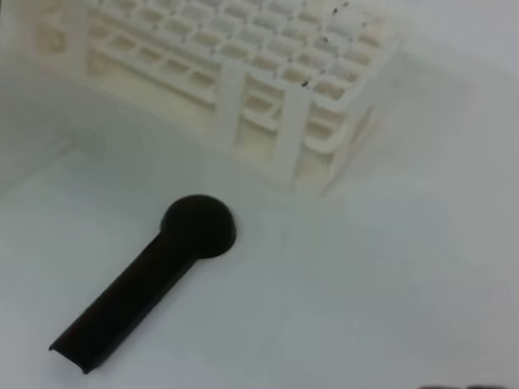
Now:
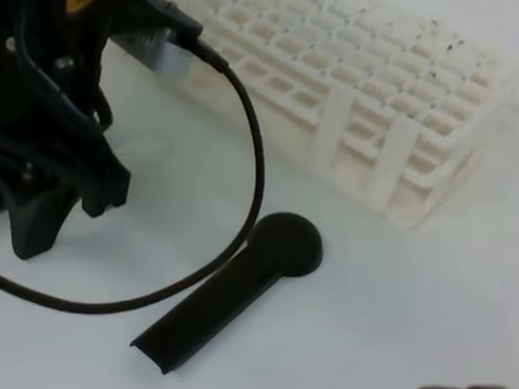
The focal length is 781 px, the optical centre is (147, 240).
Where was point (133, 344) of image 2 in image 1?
[52, 348]
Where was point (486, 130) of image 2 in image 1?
[379, 89]
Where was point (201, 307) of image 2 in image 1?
[118, 301]
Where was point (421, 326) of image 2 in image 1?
[339, 290]
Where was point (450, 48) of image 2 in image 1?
[335, 11]
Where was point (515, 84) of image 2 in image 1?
[402, 40]
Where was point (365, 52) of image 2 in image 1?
[253, 25]
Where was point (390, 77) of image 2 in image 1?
[280, 48]
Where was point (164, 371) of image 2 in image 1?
[85, 371]
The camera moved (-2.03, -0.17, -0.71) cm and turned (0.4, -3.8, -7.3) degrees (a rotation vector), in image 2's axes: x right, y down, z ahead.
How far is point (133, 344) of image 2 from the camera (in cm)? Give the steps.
In image 1: (52, 348)
Lens distortion: small
Without the rotation = (52, 348) rotated by (-0.4, 3.8, 7.3) degrees = (91, 343)
Shift in x = 91 - 133 = -42 px
Pixels from centre = 91 - 147 = -56 px
Depth = (focal length * move right - pixels from centre * move ahead) / shift = (781 * (-2.03) - (-56) * (-0.71)) / (-42) = (-1585.43 - 39.76) / (-42) = -1625.19 / (-42) = 38.7 cm
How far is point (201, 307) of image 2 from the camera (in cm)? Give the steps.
In image 1: (118, 301)
Lens distortion: small
Without the rotation = (118, 301) rotated by (-0.4, 3.8, 7.3) degrees = (162, 306)
Shift in x = 162 - 201 = -39 px
Pixels from centre = 162 - 147 = 15 px
Depth = (focal length * move right - pixels from centre * move ahead) / shift = (781 * (-2.03) - 15 * (-0.71)) / (-39) = (-1585.43 - (-10.65)) / (-39) = -1574.78 / (-39) = 40.4 cm
